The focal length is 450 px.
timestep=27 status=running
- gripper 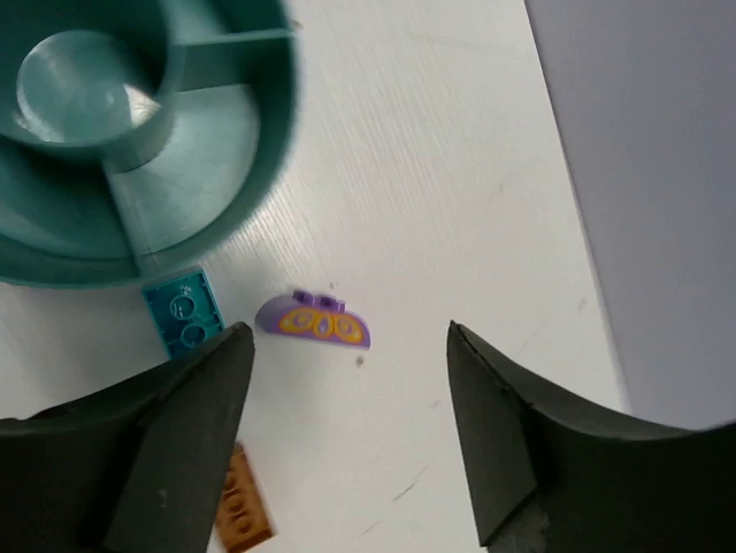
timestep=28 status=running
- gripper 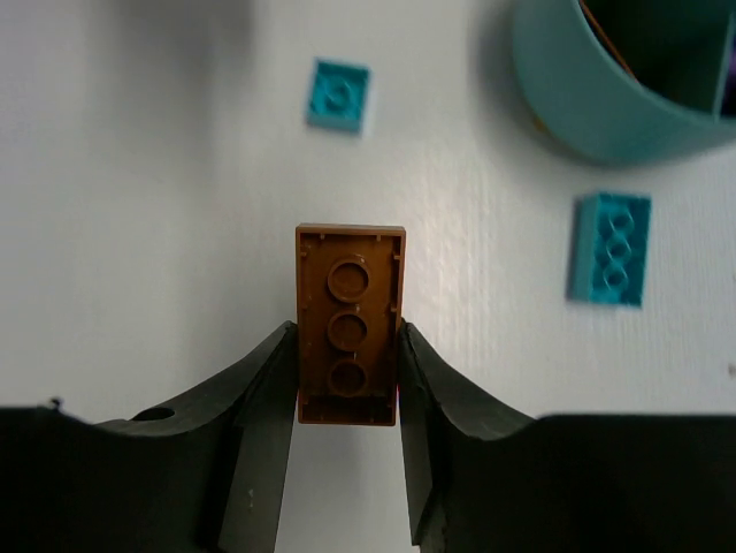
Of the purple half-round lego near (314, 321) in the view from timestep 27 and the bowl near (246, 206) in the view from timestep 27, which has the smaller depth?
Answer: Pretty sure it's the bowl.
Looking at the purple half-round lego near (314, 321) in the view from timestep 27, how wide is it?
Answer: Roughly 2.8 centimetres.
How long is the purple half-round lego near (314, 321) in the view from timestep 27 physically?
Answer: I'd guess 7.1 centimetres.
